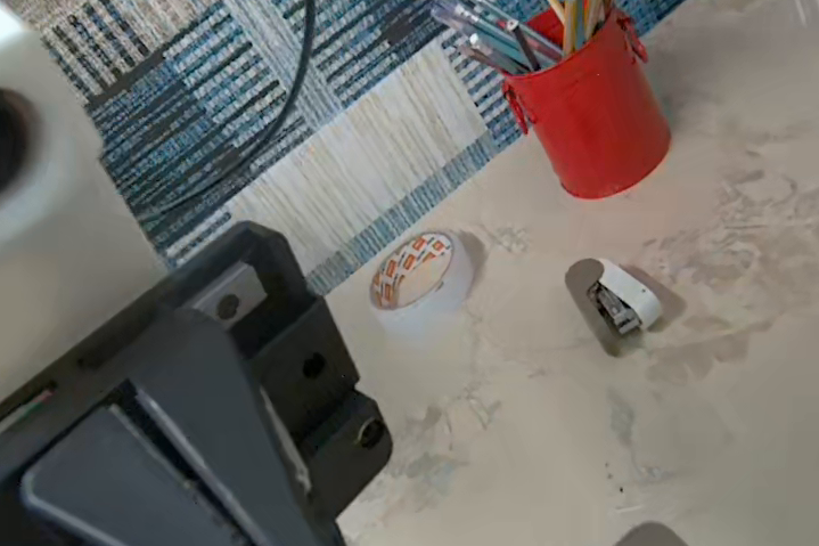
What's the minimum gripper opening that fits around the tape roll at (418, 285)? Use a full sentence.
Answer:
The tape roll at (418, 285) measures 8.5 cm across.
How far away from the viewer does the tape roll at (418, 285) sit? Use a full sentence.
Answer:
The depth of the tape roll at (418, 285) is 61.1 cm.
